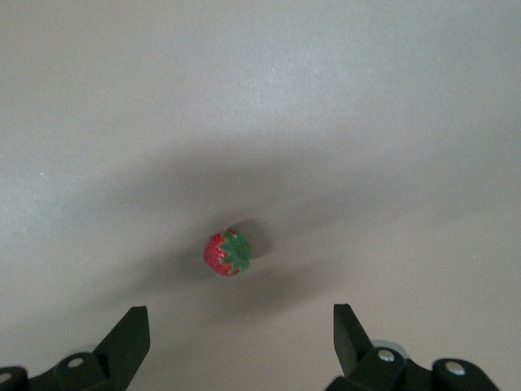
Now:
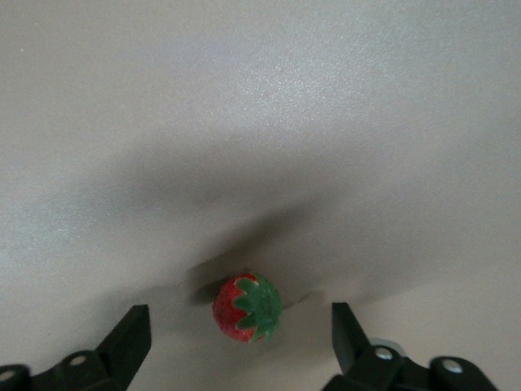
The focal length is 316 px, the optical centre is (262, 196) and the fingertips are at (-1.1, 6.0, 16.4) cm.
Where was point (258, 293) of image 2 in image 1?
[236, 242]
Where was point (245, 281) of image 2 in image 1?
[228, 234]
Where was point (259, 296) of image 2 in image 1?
[236, 244]
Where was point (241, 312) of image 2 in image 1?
[224, 253]
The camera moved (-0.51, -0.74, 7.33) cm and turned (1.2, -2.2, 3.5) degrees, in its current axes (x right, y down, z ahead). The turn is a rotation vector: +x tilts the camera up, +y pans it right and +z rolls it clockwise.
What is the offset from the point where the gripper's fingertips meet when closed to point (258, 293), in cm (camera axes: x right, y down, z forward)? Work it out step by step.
Match in image 1: (236, 242)
Lens distortion: small
With the camera's turn undone = (236, 242) rotated by (-1.2, 2.2, -3.5) degrees = (251, 250)
Shift in y = 250 - 293 = -43 px
Pixels from centre = 250 - 196 = 54 px
Depth = (focal length × move down - pixels from centre × move ahead) / shift = (316 × (-0.74) - 54 × 7.33) / (-43) = (-233.84 - 395.82) / (-43) = -629.66 / (-43) = 14.6 cm
Right of the camera = (x - centre x) × depth / focal length = (258 - 262) × 14.6 / 316 = -0.2 cm
Down from the camera = (y - centre y) × depth / focal length = (293 - 196) × 14.6 / 316 = 4.5 cm
Offset = (right, down, depth) - fingertips = (-0.2, 4.5, 14.6) - (-1.1, 6.0, 16.4) = (0.9, -1.5, -1.8) cm
Between the fingers? maybe
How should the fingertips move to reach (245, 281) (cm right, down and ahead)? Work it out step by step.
Match in image 1: (228, 234)
Lens distortion: small
With the camera's turn undone = (228, 234) rotated by (-1.2, 2.2, -3.5) degrees = (243, 242)
Shift in y = 242 - 281 = -39 px
Pixels from centre = 242 - 196 = 46 px
Depth = (focal length × move down - pixels from centre × move ahead) / shift = (316 × (-0.74) - 46 × 7.33) / (-39) = (-233.84 - 337.18) / (-39) = -571.02 / (-39) = 14.6 cm
Right of the camera = (x - centre x) × depth / focal length = (245 - 262) × 14.6 / 316 = -0.8 cm
Down from the camera = (y - centre y) × depth / focal length = (281 - 196) × 14.6 / 316 = 3.9 cm
Offset = (right, down, depth) - fingertips = (-0.8, 3.9, 14.6) - (-1.1, 6.0, 16.4) = (0.3, -2.1, -1.8) cm
Between the fingers? no
